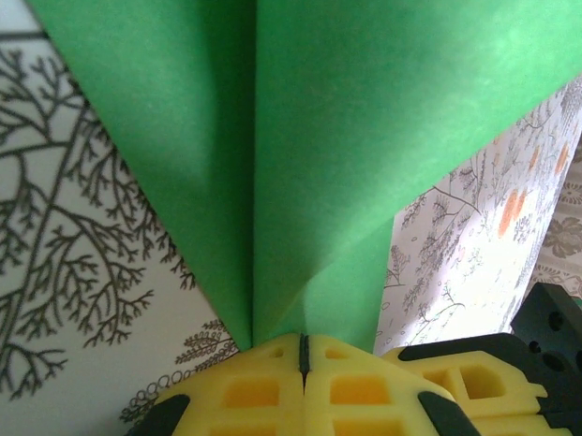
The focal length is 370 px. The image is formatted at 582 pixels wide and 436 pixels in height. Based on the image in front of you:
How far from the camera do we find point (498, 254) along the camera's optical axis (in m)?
0.283

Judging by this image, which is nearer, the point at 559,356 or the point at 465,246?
the point at 559,356

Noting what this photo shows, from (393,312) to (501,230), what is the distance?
17.3 centimetres

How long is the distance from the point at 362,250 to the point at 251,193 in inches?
1.49

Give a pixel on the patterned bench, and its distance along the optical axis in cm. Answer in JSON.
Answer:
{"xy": [68, 229], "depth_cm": 4.7}

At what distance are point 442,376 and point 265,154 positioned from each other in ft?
0.296

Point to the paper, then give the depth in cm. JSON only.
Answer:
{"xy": [386, 135], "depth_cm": 5.5}

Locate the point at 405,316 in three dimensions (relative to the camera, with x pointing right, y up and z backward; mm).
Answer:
(50, -43, -157)

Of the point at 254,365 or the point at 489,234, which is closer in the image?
the point at 254,365

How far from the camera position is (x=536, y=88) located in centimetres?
5.2

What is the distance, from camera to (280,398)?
6.3cm

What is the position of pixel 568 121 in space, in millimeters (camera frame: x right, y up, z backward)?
(284, 99, -367)

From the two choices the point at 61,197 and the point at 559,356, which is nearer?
the point at 61,197

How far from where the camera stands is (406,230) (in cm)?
13.0

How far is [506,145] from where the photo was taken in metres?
0.204

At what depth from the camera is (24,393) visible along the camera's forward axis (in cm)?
4.8

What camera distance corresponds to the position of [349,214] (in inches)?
2.47

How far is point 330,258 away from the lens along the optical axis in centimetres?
6.8

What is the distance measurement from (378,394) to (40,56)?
7.5 centimetres
